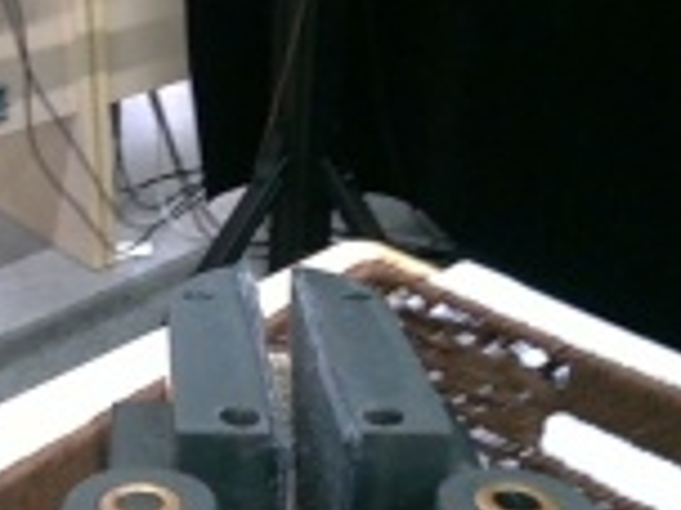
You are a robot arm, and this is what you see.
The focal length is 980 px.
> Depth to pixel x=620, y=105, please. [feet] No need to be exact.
5 feet
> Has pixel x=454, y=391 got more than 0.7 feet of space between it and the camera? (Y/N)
Y
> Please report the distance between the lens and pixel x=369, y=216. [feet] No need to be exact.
5 feet
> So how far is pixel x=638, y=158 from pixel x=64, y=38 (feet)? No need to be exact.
3 feet
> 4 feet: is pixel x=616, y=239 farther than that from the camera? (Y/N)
Y
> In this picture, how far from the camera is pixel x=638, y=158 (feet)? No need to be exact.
5 feet
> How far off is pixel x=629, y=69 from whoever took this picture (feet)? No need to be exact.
5 feet
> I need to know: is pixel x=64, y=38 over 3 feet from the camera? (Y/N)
Y
